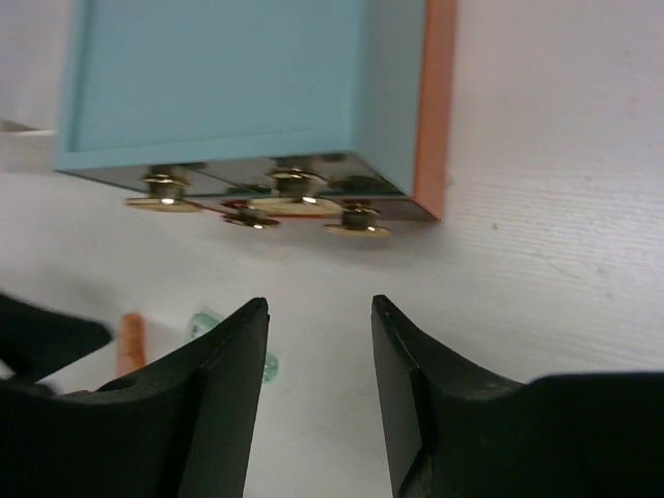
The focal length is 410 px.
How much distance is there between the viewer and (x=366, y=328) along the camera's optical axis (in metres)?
0.275

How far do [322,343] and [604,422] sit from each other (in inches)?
10.38

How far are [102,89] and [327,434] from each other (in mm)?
243

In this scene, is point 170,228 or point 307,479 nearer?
point 307,479

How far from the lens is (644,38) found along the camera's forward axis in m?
0.221

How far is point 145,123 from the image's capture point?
0.562ft

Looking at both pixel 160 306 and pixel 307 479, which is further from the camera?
pixel 160 306

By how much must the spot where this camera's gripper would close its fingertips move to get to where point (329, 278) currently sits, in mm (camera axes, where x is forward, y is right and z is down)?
(141, 2, -1)

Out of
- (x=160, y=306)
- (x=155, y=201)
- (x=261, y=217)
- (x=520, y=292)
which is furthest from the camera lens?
(x=160, y=306)

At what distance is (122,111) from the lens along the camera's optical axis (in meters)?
0.178

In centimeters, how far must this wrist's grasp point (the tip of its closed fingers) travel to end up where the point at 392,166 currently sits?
6.2

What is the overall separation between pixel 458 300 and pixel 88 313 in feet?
1.166

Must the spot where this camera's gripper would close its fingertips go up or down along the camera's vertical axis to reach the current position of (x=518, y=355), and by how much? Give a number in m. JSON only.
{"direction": "down", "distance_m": 0.040}

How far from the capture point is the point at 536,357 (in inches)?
9.03

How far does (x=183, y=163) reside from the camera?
164 mm

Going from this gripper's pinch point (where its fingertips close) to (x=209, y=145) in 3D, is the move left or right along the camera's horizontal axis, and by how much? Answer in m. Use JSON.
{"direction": "left", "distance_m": 0.042}

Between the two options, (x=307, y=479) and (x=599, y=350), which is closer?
(x=599, y=350)

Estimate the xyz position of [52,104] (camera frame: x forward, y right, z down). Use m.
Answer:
(0.320, -0.222, -0.117)

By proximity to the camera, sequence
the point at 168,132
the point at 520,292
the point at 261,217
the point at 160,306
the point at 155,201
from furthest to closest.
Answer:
the point at 160,306, the point at 261,217, the point at 520,292, the point at 155,201, the point at 168,132

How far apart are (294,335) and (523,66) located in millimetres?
231

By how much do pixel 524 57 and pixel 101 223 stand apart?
0.394 meters

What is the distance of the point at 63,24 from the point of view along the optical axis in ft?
1.034

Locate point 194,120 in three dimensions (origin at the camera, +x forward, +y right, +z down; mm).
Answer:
(159, -54, -51)

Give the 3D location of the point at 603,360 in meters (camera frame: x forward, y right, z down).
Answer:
(0.216, 0.143, 0.058)

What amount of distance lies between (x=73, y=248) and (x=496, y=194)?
0.411 metres

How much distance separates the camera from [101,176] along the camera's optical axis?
0.672 ft

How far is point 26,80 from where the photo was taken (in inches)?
12.03
